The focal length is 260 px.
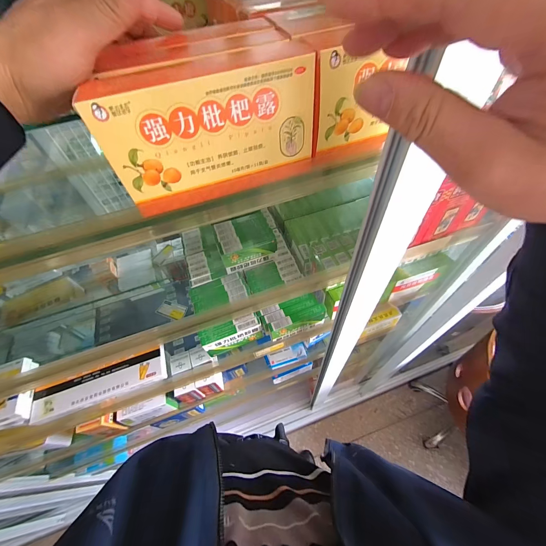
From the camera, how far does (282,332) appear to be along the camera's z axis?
0.534 metres

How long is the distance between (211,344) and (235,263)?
0.585ft

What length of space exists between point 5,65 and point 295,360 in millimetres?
714

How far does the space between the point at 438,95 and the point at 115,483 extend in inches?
12.37

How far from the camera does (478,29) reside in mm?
76

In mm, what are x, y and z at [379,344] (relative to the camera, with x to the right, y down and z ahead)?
(415, 277, 1002)

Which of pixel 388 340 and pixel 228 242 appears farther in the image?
pixel 388 340

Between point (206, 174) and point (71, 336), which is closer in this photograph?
point (206, 174)

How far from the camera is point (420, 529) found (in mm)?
176

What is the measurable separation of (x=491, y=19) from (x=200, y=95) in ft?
0.514

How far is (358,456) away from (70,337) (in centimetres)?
115.1

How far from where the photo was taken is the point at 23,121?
0.595 feet

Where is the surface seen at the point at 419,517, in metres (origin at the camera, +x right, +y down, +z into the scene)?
(0.106, 0.176, 0.185)

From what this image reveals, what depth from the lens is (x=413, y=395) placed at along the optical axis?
1337mm

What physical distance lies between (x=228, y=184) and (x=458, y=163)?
0.173 metres

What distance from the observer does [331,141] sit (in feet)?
0.770

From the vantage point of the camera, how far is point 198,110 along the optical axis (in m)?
0.179

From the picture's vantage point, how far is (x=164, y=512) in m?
0.183

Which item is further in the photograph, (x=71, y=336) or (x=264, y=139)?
(x=71, y=336)

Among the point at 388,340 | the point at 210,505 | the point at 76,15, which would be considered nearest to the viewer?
the point at 76,15

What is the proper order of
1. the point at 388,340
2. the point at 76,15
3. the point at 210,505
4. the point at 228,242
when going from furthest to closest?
the point at 388,340, the point at 228,242, the point at 210,505, the point at 76,15

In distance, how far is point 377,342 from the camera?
98.5 centimetres

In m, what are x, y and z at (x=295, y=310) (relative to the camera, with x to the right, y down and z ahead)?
(0.048, 0.078, 0.539)
